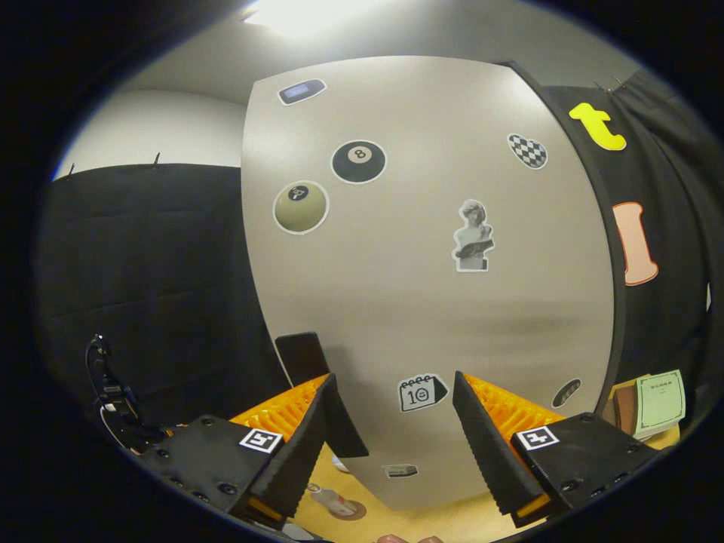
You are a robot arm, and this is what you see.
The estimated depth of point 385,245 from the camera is 171mm.
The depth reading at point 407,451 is 164mm.
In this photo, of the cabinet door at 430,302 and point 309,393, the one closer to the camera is point 309,393.
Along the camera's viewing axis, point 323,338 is 170mm out.
